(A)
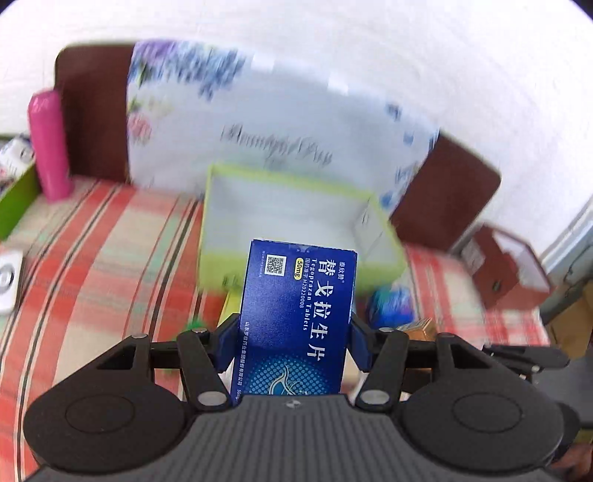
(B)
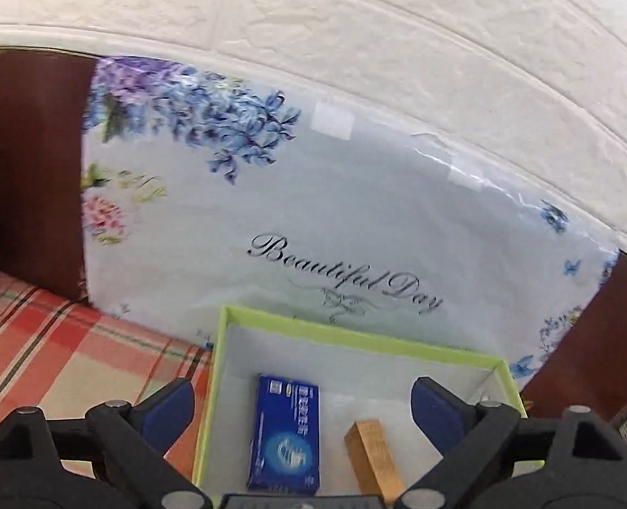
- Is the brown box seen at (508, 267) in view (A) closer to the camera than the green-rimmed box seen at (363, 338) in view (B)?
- no
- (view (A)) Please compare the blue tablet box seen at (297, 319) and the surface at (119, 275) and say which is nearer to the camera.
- the blue tablet box seen at (297, 319)
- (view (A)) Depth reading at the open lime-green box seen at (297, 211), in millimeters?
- 469 millimeters
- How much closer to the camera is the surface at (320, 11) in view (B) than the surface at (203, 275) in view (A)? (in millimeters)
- 76 millimeters
